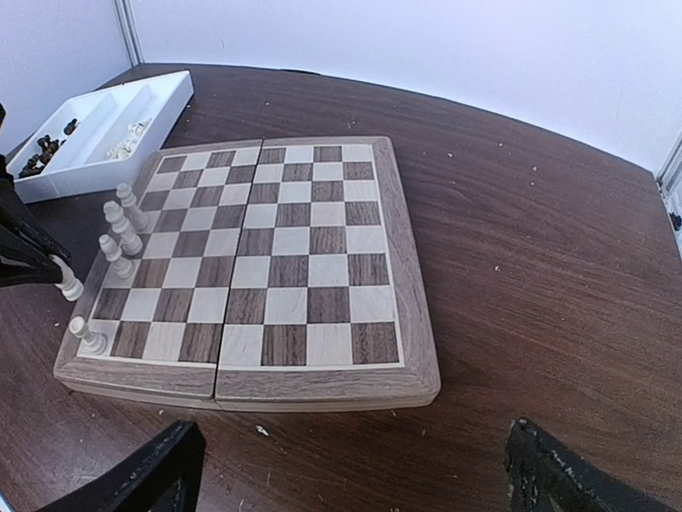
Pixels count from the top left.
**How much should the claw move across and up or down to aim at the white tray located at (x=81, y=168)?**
32.1 centimeters left / 4.1 centimeters up

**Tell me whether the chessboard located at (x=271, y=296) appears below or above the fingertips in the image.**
Above

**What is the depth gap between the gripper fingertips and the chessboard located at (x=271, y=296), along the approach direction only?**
About 15.9 centimeters

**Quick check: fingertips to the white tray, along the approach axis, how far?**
About 29.5 centimeters

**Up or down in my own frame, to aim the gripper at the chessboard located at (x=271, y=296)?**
Down

